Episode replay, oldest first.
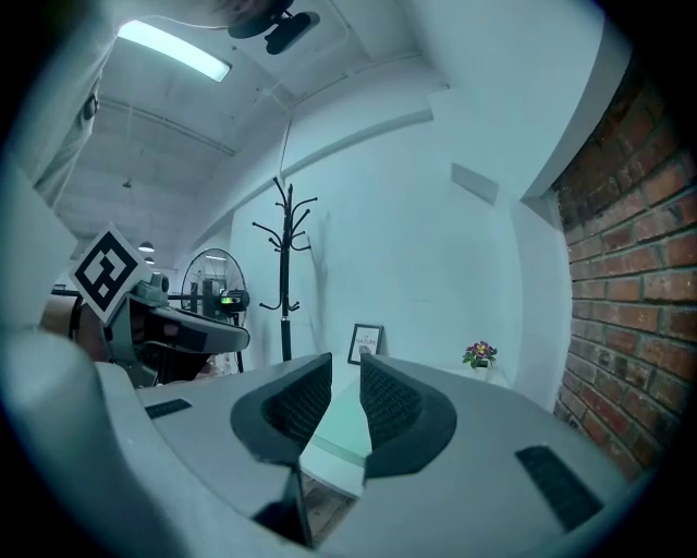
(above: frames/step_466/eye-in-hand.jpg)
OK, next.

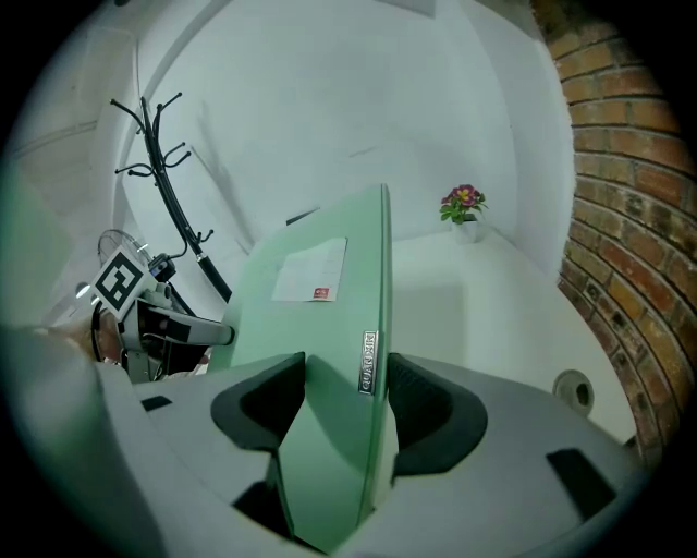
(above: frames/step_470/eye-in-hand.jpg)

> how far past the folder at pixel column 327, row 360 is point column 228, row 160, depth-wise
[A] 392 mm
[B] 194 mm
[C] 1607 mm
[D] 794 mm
[A] 392 mm
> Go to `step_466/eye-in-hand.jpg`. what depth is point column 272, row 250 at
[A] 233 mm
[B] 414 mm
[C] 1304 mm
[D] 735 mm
[C] 1304 mm
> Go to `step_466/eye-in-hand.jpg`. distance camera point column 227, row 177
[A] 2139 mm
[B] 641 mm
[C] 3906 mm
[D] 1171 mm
[A] 2139 mm
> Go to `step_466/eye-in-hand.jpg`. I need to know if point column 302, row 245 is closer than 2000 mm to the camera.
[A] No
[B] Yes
[B] Yes
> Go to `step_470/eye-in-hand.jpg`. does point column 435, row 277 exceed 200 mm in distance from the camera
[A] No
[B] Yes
[B] Yes
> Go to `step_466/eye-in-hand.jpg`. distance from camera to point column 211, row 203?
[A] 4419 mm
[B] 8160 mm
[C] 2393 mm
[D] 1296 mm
[C] 2393 mm
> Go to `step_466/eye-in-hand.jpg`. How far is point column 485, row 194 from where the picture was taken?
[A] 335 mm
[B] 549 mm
[B] 549 mm
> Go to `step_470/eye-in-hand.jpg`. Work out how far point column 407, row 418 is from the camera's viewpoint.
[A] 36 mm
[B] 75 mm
[B] 75 mm
